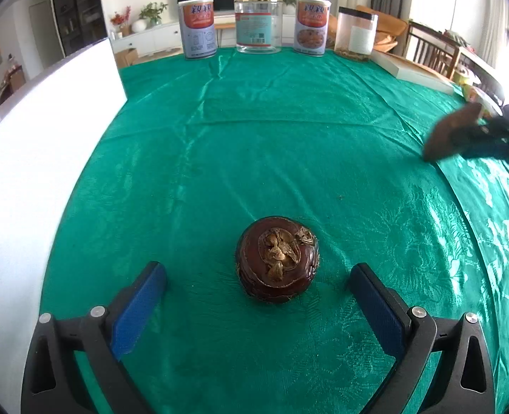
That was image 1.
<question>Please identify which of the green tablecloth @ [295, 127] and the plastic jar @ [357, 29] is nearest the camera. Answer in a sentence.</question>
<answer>Checking the green tablecloth @ [295, 127] against the plastic jar @ [357, 29], the one with less depth is the green tablecloth.</answer>
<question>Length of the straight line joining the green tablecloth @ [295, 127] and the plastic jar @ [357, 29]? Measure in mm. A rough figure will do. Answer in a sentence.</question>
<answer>The plastic jar @ [357, 29] lies at a distance from the green tablecloth @ [295, 127] of about 341 mm.</answer>
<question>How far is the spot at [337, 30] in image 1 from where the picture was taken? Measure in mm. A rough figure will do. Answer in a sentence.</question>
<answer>The distance between the lens and the spot at [337, 30] in image 1 is 326 mm.</answer>
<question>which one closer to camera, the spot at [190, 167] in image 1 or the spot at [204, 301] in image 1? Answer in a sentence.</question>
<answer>Of the spot at [190, 167] in image 1 and the spot at [204, 301] in image 1, the shallower in depth is the spot at [204, 301] in image 1.</answer>
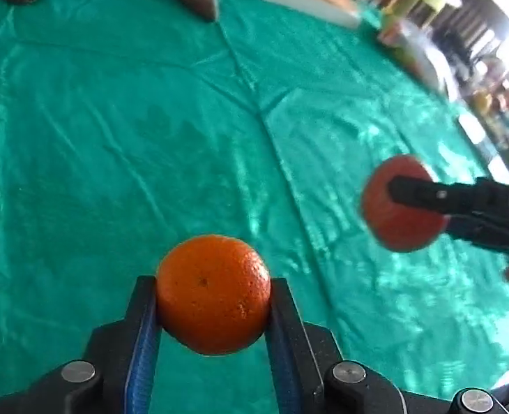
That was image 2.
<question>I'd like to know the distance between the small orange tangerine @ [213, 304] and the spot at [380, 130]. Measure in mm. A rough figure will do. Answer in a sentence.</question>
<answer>The segment joining the small orange tangerine @ [213, 304] and the spot at [380, 130] has a length of 486 mm.</answer>
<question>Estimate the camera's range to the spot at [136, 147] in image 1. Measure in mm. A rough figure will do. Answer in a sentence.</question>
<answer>The range from the camera to the spot at [136, 147] in image 1 is 178 mm.</answer>
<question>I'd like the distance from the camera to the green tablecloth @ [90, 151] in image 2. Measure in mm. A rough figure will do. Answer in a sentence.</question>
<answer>The scene depth at the green tablecloth @ [90, 151] in image 2 is 291 mm.</answer>
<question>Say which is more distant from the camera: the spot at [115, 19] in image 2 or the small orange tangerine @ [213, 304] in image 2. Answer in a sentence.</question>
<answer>Comparing how far the spot at [115, 19] in image 2 and the small orange tangerine @ [213, 304] in image 2 are from the camera, the farther is the spot at [115, 19] in image 2.</answer>
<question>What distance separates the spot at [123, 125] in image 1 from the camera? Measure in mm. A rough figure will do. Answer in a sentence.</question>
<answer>The depth of the spot at [123, 125] in image 1 is 204 mm.</answer>
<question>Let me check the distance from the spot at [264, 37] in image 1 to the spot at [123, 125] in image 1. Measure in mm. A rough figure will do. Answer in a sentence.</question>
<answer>The spot at [264, 37] in image 1 and the spot at [123, 125] in image 1 sit about 287 mm from each other.</answer>
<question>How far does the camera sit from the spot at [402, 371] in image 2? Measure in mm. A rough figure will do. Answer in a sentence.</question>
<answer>Measured from the camera, the spot at [402, 371] in image 2 is 342 mm away.</answer>
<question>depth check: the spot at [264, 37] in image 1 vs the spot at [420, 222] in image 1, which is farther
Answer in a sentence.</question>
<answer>Of the two, the spot at [264, 37] in image 1 and the spot at [420, 222] in image 1, the farther is the spot at [264, 37] in image 1.</answer>
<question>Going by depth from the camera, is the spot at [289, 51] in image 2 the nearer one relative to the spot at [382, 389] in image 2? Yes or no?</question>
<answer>no</answer>
